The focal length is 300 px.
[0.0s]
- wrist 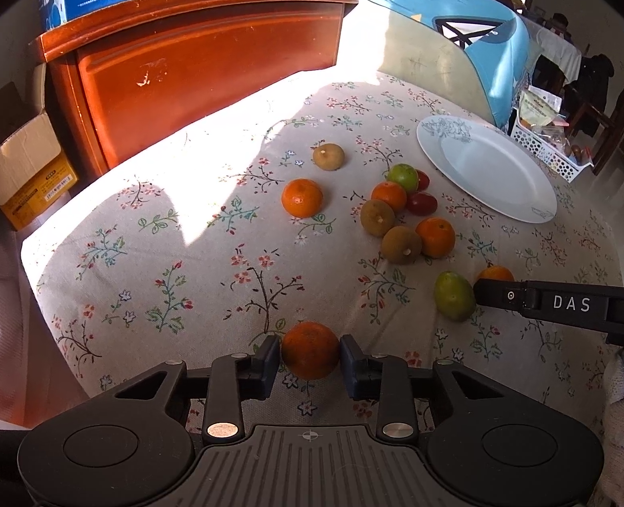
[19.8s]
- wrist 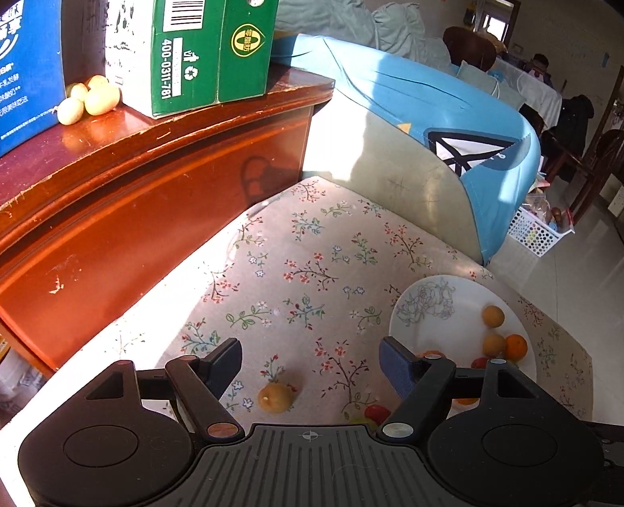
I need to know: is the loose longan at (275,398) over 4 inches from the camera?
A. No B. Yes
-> B
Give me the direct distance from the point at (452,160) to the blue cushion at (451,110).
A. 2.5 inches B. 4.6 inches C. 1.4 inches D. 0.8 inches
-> A
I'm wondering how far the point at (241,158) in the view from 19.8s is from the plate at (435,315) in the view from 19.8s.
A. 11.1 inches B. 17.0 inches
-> A
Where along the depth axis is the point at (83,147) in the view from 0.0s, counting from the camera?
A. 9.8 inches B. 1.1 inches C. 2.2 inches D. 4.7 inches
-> A
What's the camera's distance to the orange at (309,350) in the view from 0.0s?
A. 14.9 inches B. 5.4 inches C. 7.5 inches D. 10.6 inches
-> B
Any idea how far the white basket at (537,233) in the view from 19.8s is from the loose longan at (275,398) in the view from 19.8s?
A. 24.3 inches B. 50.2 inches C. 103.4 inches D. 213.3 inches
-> B
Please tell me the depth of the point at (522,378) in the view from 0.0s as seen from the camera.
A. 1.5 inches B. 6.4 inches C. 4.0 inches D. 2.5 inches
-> B
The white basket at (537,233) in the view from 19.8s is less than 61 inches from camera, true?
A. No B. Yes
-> B
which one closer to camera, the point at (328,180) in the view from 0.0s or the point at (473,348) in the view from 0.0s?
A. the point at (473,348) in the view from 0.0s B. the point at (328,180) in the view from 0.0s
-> A
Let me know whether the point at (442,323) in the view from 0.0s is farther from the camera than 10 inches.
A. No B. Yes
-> A
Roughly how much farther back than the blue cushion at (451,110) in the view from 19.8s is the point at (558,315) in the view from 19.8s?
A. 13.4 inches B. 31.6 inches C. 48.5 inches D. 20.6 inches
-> D
